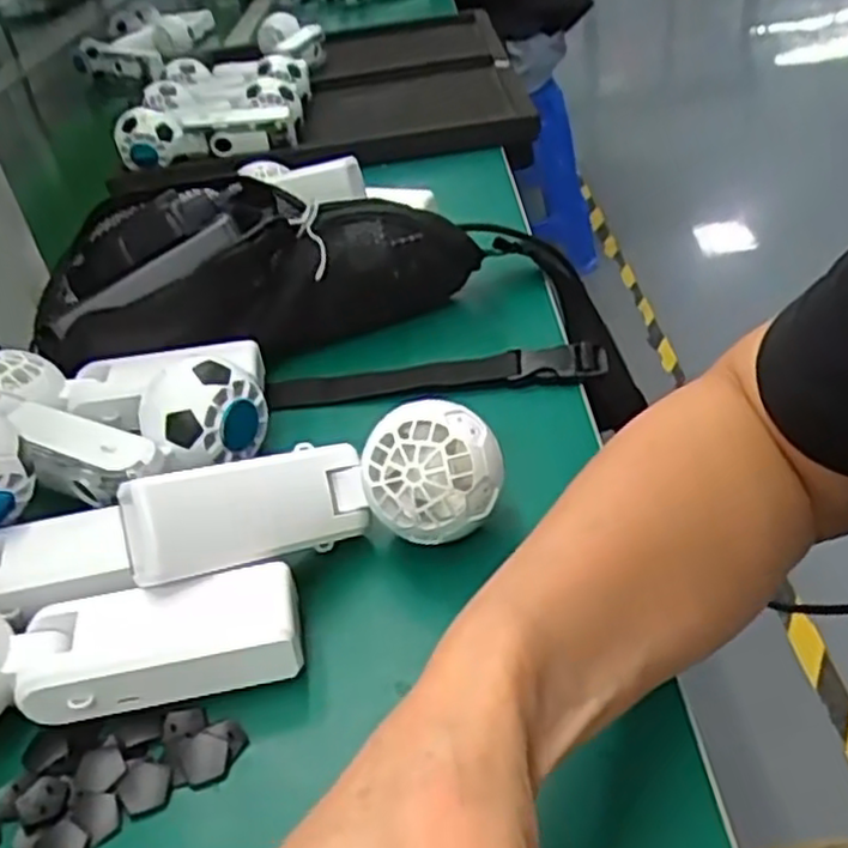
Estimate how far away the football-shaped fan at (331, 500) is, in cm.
37.5
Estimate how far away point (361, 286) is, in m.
0.480
